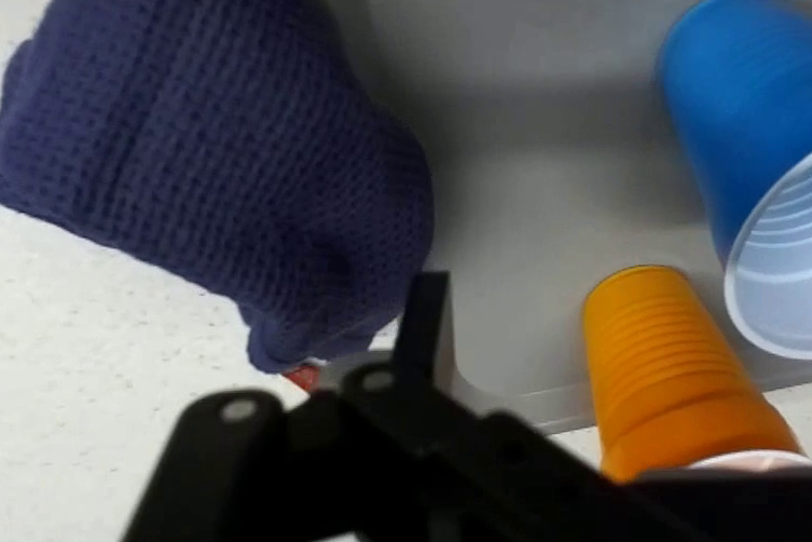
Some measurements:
Does the orange cup appear somewhere other than left of the photo's centre?
yes
Someone facing the camera is told to glance toward the navy cloth at 194,141. With 12 o'clock straight ahead, should they glance nearer 3 o'clock or 9 o'clock?
3 o'clock
